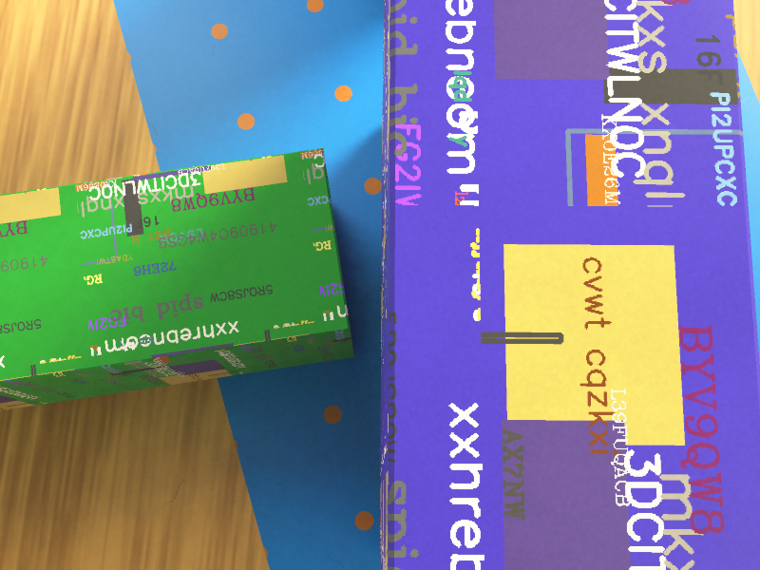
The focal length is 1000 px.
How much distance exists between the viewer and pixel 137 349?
1.175 feet

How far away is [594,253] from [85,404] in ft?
1.090

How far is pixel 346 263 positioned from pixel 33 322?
13.8cm

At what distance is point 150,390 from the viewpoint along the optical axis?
1.406 ft

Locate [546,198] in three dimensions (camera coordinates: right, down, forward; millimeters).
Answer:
(24, -12, 141)

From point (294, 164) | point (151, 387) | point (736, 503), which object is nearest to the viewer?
point (736, 503)

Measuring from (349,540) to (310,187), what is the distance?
15.0 cm

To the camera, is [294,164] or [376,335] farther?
[376,335]

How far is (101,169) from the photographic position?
44.9cm

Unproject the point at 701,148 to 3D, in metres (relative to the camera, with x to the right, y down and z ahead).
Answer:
(0.046, -0.020, 0.143)

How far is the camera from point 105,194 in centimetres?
37.0

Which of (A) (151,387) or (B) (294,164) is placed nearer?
(B) (294,164)

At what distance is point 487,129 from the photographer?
14.3 cm

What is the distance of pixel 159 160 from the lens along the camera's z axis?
1.474ft

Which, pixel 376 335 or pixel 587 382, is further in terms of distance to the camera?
pixel 376 335

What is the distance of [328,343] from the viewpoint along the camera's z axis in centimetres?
38.2

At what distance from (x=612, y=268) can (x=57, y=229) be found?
27.4 centimetres

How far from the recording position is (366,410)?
426 millimetres

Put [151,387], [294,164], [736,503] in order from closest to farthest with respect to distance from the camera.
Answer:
[736,503]
[294,164]
[151,387]

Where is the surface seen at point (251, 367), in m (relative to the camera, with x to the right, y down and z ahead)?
(-0.053, 0.034, 0.412)

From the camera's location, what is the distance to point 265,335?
359mm

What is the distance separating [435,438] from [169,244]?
0.819ft

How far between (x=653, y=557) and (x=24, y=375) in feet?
0.912
